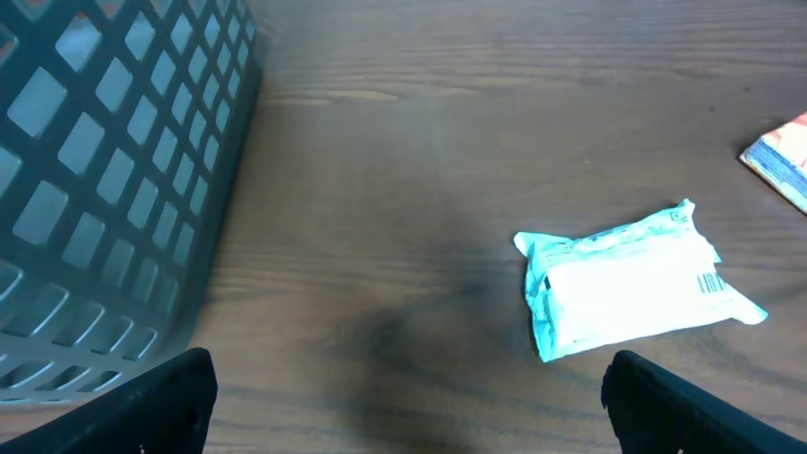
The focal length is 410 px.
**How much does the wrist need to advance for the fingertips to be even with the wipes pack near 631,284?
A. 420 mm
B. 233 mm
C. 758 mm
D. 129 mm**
D. 129 mm

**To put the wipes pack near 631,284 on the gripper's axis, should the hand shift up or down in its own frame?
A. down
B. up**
A. down

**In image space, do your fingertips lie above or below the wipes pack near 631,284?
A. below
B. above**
A. below

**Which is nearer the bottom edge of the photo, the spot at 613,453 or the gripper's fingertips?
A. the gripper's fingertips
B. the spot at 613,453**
B. the spot at 613,453

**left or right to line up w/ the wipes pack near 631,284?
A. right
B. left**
A. right

